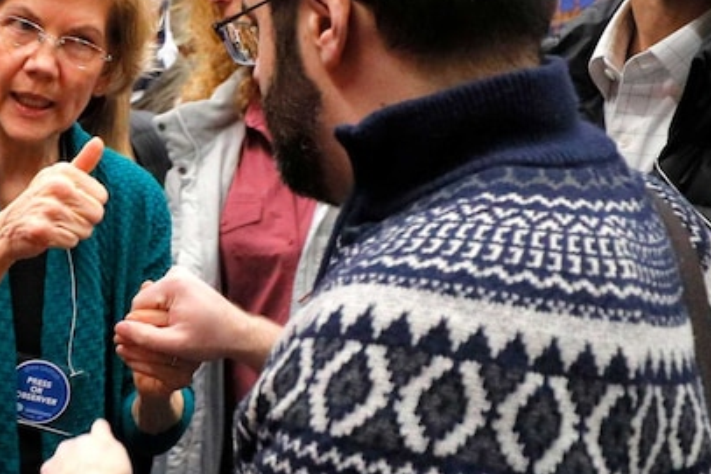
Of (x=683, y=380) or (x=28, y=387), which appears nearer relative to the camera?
(x=683, y=380)

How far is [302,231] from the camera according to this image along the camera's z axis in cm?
225

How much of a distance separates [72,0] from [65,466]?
33.1 inches

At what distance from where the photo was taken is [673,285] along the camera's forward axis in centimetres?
91

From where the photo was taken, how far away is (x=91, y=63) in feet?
5.56

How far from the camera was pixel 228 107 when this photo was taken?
7.70 ft

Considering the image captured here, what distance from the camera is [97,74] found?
5.63 ft

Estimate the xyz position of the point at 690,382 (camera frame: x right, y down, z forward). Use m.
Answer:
(0.25, 0.11, 0.89)

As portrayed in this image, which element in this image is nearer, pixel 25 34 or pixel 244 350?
pixel 244 350

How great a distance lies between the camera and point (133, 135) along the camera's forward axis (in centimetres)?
269

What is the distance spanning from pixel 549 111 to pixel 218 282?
1.40 metres

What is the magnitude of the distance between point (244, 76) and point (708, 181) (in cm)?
111

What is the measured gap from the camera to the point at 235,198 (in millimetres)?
2279

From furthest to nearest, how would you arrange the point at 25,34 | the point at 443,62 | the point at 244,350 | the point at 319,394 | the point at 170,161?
the point at 170,161
the point at 25,34
the point at 244,350
the point at 443,62
the point at 319,394

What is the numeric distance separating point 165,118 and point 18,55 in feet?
2.38

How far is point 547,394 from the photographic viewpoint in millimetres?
784

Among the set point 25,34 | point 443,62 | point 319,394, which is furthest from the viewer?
point 25,34

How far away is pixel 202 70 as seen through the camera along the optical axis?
8.20ft

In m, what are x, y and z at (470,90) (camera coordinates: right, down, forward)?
(0.09, -0.11, 0.89)

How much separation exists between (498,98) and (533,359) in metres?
0.22

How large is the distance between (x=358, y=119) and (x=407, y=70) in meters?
0.06

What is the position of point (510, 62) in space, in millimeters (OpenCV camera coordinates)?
(126, -144, 950)
